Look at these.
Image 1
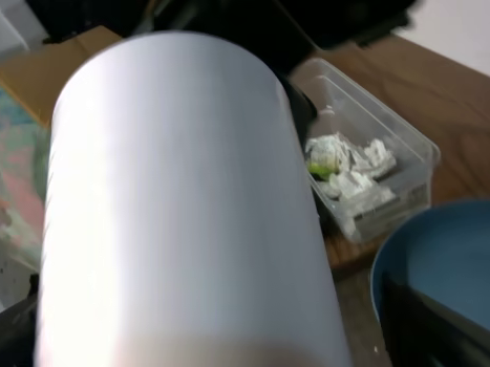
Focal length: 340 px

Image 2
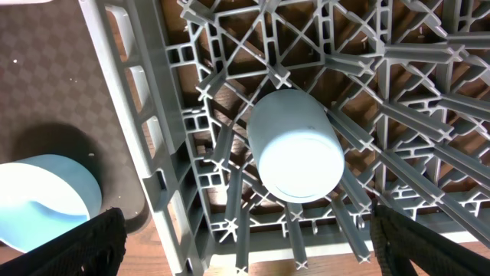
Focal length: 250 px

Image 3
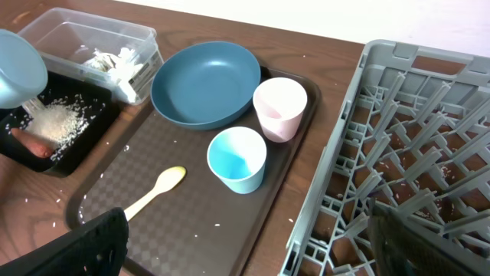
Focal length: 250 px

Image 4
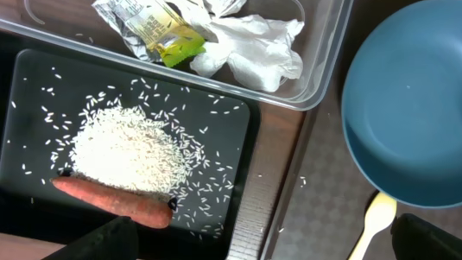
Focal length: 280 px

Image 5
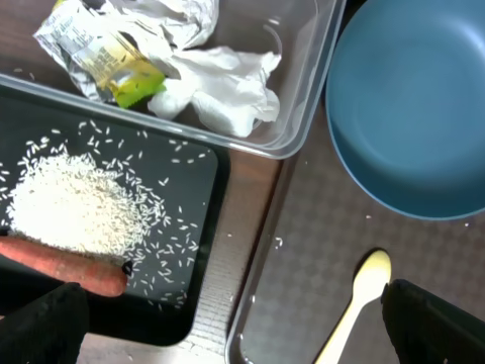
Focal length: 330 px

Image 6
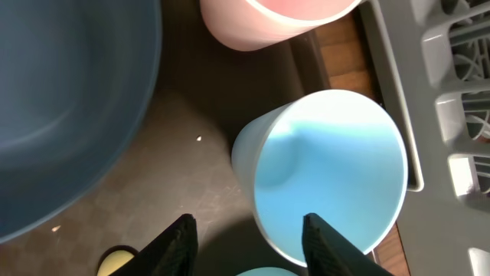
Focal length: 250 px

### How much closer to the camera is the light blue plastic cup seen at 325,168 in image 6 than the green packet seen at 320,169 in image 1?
0.354 meters

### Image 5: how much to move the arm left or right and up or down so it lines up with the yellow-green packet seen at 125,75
left by 0.087 meters, up by 0.033 meters

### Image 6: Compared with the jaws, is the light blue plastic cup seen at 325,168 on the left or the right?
right

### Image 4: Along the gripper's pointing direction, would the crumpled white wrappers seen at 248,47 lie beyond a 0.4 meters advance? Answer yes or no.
no

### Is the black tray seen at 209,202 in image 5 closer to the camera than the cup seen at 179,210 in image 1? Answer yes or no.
no

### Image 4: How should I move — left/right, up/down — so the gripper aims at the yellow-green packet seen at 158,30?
left by 0.104 meters, up by 0.039 meters

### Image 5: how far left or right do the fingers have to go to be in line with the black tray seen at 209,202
left by 0.022 meters

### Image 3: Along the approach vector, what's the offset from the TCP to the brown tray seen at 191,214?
0.213 meters

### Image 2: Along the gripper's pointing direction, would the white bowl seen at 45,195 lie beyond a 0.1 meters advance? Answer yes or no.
yes

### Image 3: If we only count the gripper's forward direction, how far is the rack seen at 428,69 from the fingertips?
0.305 meters

